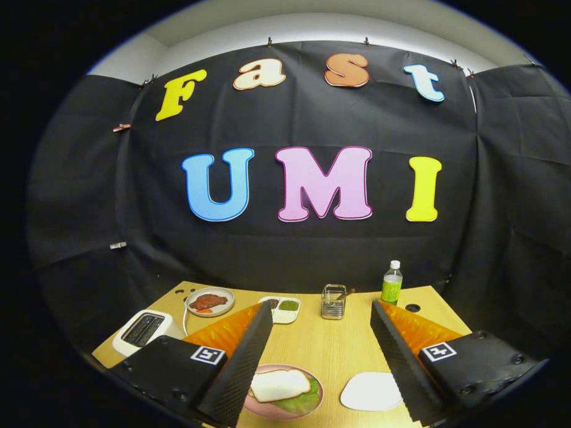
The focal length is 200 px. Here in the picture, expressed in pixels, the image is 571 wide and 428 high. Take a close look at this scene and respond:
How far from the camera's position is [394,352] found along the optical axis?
7.2 cm

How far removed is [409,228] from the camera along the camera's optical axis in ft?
2.306

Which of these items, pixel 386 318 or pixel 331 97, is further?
pixel 331 97

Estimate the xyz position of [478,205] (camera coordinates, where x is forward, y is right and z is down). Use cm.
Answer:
(61.3, 86.1, -6.2)

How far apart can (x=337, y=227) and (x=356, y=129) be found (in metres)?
0.440

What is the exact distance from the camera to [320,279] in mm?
781

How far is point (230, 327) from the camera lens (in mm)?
106

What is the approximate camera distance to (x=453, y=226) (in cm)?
67.3

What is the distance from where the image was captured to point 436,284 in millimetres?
721

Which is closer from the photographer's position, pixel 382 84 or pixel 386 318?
pixel 386 318

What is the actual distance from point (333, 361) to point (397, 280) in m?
0.324

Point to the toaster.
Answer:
(145, 329)

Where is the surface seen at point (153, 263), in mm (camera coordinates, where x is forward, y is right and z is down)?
(910, -738, 288)

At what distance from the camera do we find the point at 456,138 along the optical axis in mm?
615

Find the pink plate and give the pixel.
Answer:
[287,415]

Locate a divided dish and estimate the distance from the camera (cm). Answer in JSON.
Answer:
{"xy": [280, 309], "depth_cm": 62.5}

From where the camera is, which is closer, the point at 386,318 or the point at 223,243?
the point at 386,318

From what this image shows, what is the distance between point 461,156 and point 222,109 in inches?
42.98

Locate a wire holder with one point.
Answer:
[333, 301]

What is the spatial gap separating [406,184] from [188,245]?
0.978m

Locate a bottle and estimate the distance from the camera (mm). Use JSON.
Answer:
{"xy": [392, 283], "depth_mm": 502}

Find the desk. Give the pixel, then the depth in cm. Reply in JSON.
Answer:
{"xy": [323, 348], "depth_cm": 41.9}

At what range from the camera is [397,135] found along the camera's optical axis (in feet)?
2.166
